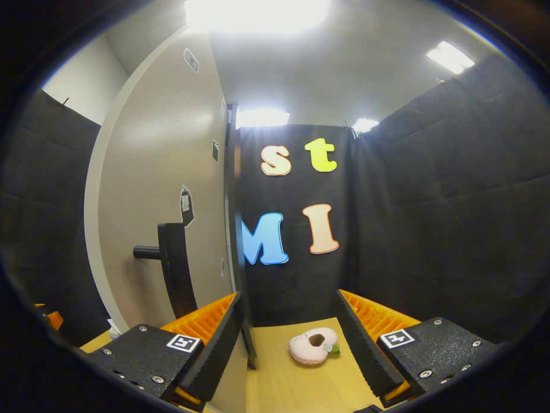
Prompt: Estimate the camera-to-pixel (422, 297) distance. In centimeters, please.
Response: 57.0 centimetres

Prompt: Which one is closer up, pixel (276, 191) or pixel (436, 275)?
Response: pixel (436, 275)

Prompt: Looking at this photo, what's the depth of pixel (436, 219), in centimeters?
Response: 61.2 centimetres

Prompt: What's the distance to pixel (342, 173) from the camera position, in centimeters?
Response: 114.2 centimetres

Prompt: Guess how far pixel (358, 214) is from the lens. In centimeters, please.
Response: 104.3 centimetres

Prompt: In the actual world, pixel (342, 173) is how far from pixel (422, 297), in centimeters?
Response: 92.6 centimetres

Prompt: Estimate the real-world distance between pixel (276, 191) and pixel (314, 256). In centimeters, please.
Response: 45.6 centimetres

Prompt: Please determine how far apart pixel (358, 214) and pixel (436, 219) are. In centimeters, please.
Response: 47.8 centimetres

